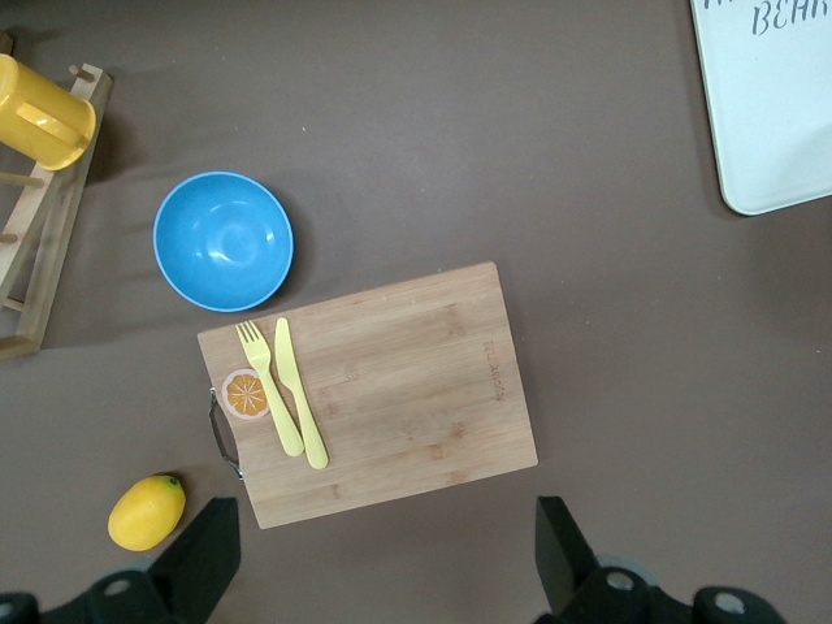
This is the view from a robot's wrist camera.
Moving straight along its axis, the tool tip reaches the level of the yellow knife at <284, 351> after 0.37 metres.
In the plane perpendicular to the gripper's axis, the tool must move to align with the plate at <224, 241> by 0.19 metres to the left and 0.11 metres up.
The separation between the fingertips and the orange at <243, 395> measures 0.42 metres.
Projected onto the approach axis, the distance from the fingertips to the wooden board at <408, 363> comes to 0.38 metres.
The lateral correction needed for the yellow knife is to the left.
The along-axis distance from the fingertips to the plate at <224, 241> works out to 0.37 metres.
